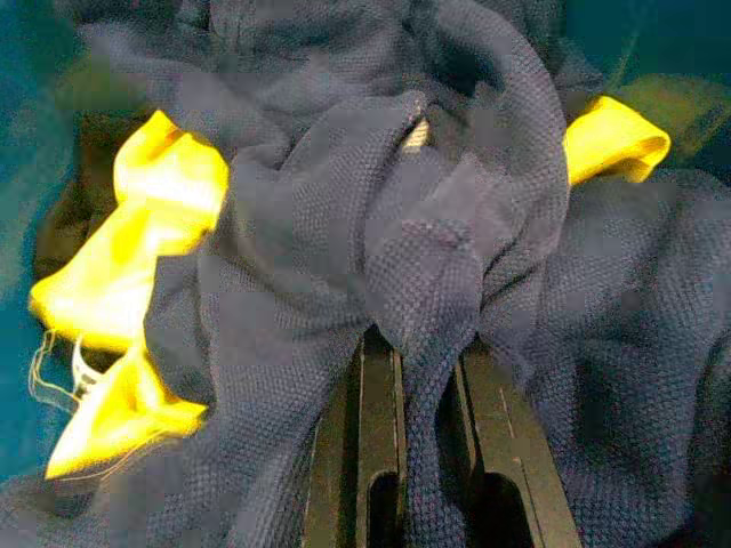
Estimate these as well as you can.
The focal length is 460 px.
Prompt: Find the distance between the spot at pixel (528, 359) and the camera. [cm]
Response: I'd say 10.3 cm.

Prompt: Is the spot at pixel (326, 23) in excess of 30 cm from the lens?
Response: No.

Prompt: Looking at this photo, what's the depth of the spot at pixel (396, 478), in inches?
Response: The spot at pixel (396, 478) sits about 2.6 in away.

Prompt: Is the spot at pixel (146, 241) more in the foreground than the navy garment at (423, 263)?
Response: No.

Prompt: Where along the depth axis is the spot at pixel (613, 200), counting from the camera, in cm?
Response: 12.2 cm.

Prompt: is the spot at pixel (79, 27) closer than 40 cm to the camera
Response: Yes.

